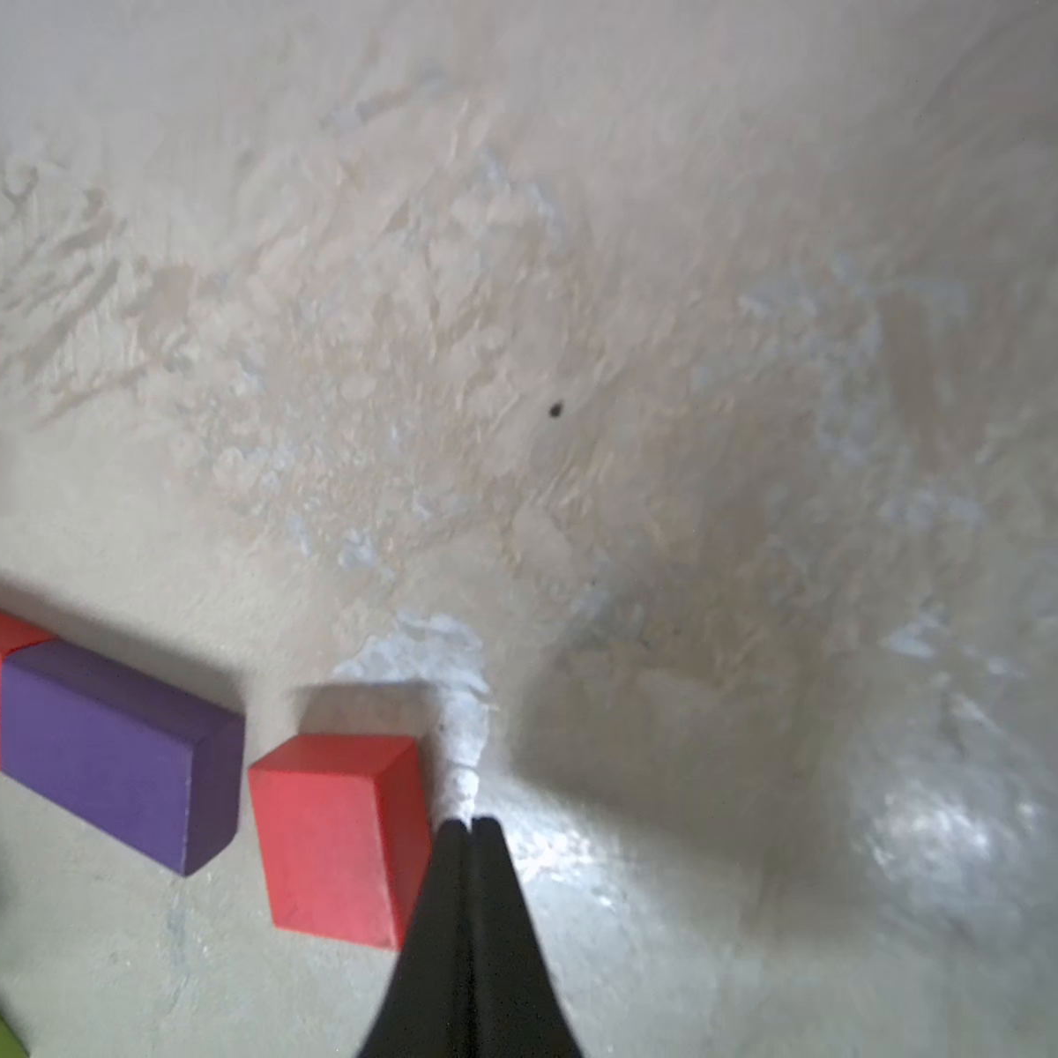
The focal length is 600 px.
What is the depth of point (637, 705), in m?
0.100
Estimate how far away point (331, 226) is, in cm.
11.2
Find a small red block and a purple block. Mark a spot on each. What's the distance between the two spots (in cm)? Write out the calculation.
Small red block: pixel (337, 787), depth ≈ 10.7 cm
Purple block: pixel (114, 743), depth ≈ 12.9 cm
Gap across the image ≈ 5.4 cm
Depth gap = 12.9 - 10.7 = 2.2 cm
Straight-line distance = √(gap across the image² + depth gap²) = √(5.4² + 2.2²) = 5.8 cm
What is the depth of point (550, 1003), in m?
0.062
